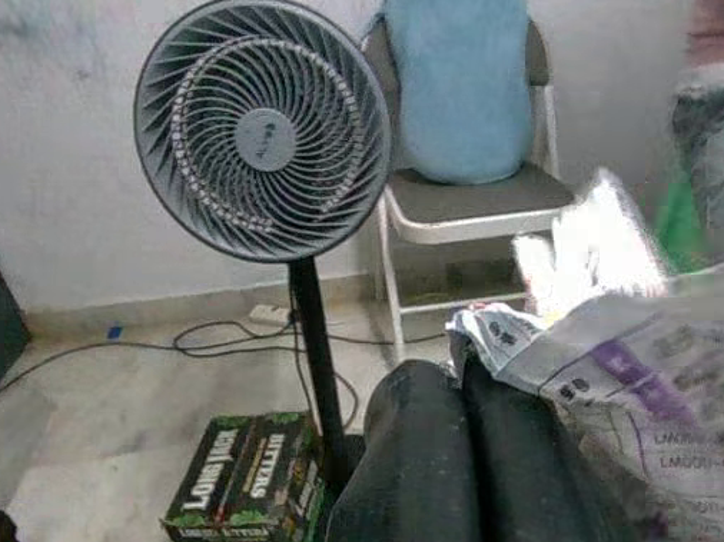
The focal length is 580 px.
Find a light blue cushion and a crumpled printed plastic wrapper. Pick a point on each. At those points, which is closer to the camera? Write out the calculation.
Light blue cushion: at (460, 86), depth ≈ 114.2 cm
Crumpled printed plastic wrapper: at (674, 402), depth ≈ 8.4 cm
Comparison: 8.4 < 114.2
Closer to the camera: crumpled printed plastic wrapper
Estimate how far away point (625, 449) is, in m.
0.088
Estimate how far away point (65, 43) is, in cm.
114.4
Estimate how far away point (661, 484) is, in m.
0.093
